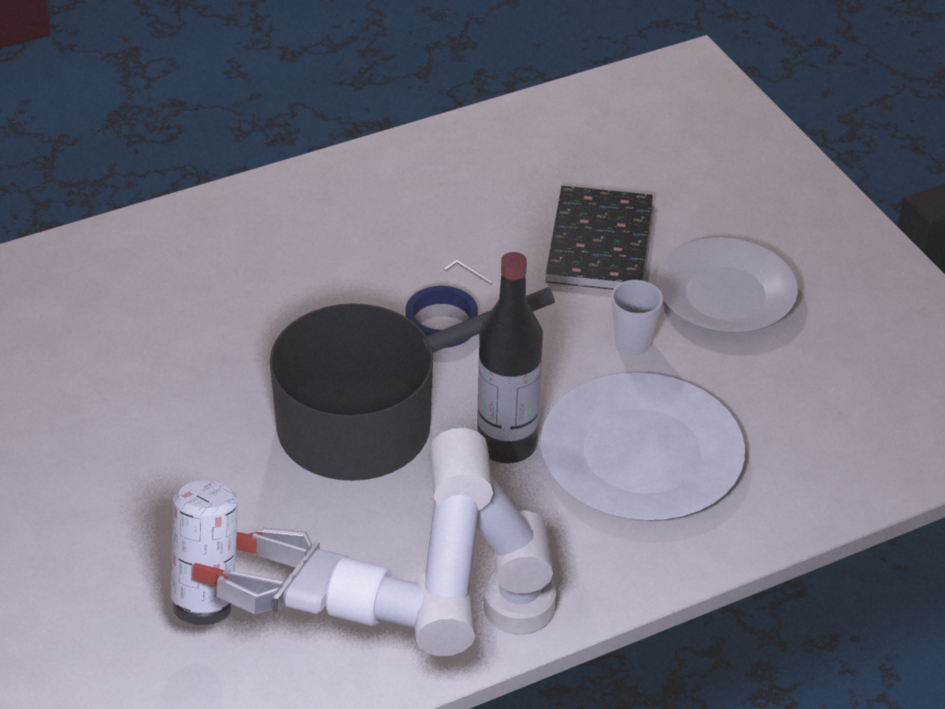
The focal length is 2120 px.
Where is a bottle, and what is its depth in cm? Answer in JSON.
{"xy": [510, 369], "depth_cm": 251.2}
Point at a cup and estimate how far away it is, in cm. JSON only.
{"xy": [635, 315], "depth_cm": 270.7}
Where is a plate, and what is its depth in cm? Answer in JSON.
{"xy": [727, 284], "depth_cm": 286.5}
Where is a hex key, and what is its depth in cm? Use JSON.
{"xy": [469, 269], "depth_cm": 288.0}
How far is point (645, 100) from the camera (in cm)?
316.6
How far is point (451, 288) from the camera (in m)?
2.821
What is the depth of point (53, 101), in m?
4.167
